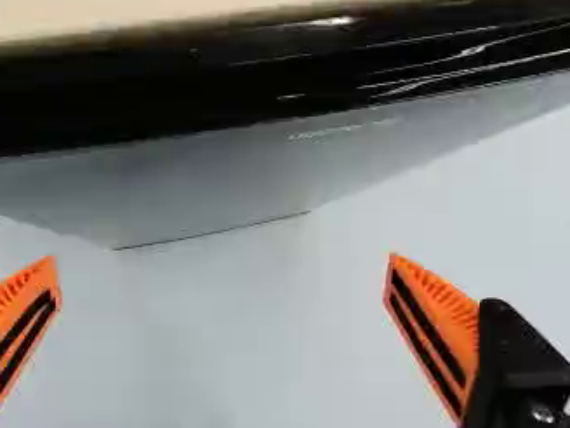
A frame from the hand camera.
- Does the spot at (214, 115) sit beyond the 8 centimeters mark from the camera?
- Yes.
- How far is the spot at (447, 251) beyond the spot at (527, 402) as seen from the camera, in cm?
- Roughly 97 centimeters.
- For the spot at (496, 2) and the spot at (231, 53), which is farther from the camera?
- I think the spot at (496, 2).
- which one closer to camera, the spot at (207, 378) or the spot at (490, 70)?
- The spot at (490, 70) is in front.
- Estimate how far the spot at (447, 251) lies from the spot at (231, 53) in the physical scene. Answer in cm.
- Roughly 102 centimeters.
